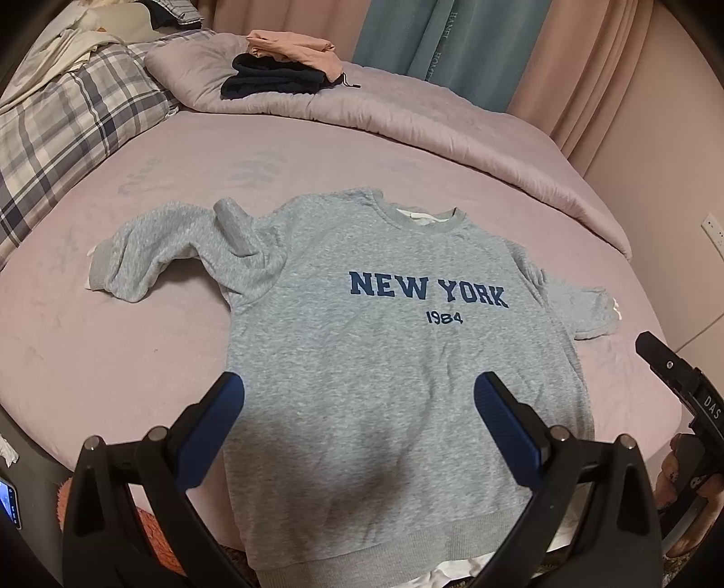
(1) Tell me how far into the scene the sweatshirt @ (385,362) sits, measured from the camera. (Unit: centimetres) Reply in plain English.
Solution: Roughly 24.2 cm.
(2) Give me the depth of the spot at (211,499). (Unit: centimetres) Reply in plain English.
Solution: Roughly 14.3 cm.
(3) What's the camera's distance to the pink bed @ (135,362), in centimetres? Reply in plain English.
Solution: About 18.5 cm from the camera.
(4) Is the spot at (467,86) farther from the camera than the spot at (419,437), or is it the other way around? Reply in plain English.
Solution: The spot at (467,86) is deeper.
(5) depth of the spot at (451,134)
(Unit: centimetres) Reply in plain English.
Solution: 57.0 cm.
(6) Find out if the spot at (143,414) is farther than 30 cm from the camera
Solution: no
(7) How far off is the spot at (289,412) from whoever took this picture, in centimetres? Reply in plain English.
Solution: Somewhere near 19.5 cm.
(8) How much distance lies between the pink bed @ (135,362) and the sweatshirt @ (385,362), point to point, in centimetres? Reply in plain English.
Solution: 23.4 cm
